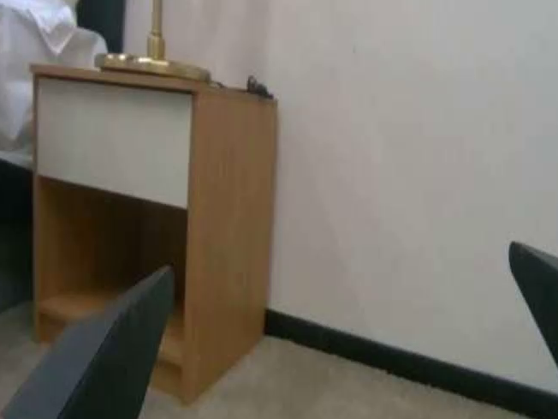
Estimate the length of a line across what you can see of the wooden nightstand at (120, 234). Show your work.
True span ~ 49.4 cm
Endpoints: (34, 230), (270, 242)
Span in pixels = sqrt((270 - 34)**2 + (242 - 230)**2) = 236 px
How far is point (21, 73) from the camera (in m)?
0.879
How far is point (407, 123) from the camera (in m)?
0.903
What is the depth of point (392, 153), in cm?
92.1
